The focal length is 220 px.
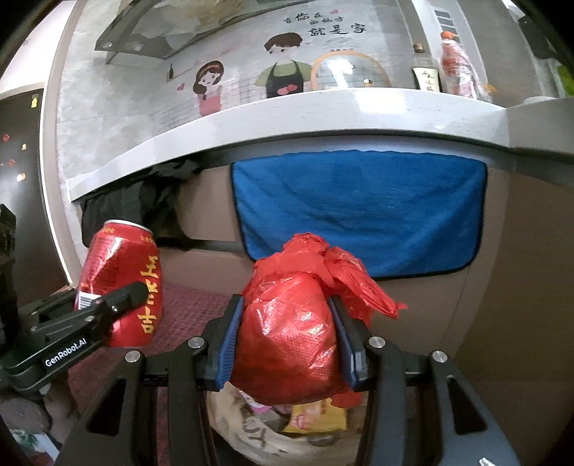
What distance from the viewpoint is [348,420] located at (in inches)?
6.68

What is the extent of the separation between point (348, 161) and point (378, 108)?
0.251 feet

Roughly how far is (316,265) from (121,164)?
50.6 centimetres

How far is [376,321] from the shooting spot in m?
0.325

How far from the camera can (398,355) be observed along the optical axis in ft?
0.218

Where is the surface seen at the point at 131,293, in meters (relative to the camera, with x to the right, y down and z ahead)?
(-0.120, 0.039, 0.138)

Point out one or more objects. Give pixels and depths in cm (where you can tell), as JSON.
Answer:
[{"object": "blue towel", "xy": [358, 210], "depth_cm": 26.1}, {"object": "crumpled red plastic bag", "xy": [290, 333], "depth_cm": 8.5}, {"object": "pale trash bag", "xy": [250, 434]}]

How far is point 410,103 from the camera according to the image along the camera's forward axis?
17.7 centimetres

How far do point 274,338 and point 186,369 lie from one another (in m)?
0.038

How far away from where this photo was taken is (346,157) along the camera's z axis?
0.806ft

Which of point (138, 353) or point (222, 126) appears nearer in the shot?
point (138, 353)

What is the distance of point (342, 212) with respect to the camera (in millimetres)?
270

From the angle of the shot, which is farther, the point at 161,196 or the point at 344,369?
the point at 161,196

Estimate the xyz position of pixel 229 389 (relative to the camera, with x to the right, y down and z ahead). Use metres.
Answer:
(-0.071, 0.185, 0.229)

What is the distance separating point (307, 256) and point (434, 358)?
87 millimetres

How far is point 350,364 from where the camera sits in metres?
0.070

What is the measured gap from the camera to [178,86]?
33.69 inches
